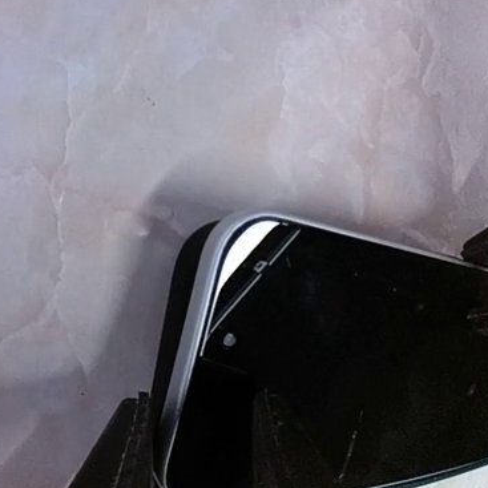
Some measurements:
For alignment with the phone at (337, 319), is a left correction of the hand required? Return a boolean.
False
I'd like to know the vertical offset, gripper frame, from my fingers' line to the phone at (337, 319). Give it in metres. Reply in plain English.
It's 0.007 metres up.
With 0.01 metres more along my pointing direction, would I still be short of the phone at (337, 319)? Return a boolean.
True
